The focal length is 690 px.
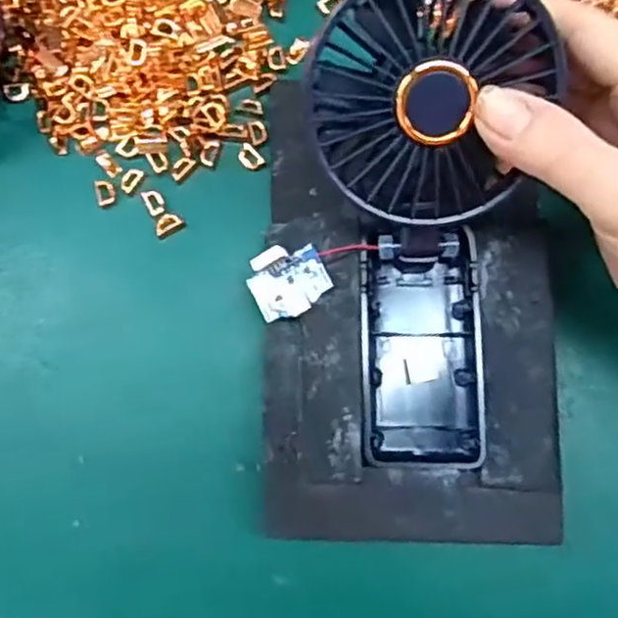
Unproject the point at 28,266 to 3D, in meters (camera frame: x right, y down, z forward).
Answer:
(-0.126, -0.019, 0.306)

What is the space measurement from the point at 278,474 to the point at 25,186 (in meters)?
0.17

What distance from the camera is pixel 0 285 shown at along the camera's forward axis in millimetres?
305

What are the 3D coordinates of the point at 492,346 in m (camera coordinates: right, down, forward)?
(0.071, 0.014, 0.271)

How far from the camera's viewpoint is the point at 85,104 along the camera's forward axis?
30.7 cm

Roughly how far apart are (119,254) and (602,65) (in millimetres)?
207

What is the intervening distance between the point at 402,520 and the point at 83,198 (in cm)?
19.4

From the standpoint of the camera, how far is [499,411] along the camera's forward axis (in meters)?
0.27

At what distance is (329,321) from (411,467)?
67 mm

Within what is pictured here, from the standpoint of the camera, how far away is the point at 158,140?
1.009 feet

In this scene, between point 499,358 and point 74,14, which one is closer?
point 499,358

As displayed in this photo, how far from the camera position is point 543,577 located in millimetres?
330

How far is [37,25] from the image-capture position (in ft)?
1.02

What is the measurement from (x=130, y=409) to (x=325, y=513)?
0.10 meters

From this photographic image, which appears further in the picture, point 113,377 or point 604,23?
point 113,377

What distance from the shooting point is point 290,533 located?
26.8cm

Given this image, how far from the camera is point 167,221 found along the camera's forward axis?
30.5cm

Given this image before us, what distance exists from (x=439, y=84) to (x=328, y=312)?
94mm

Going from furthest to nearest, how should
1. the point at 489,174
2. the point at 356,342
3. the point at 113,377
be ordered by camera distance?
the point at 113,377
the point at 356,342
the point at 489,174

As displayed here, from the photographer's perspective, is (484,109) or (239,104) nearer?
(484,109)

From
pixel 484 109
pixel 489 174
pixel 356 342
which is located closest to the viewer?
pixel 484 109

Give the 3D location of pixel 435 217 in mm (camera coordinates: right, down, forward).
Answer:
(45, -33, 248)

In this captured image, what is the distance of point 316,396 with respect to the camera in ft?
0.88
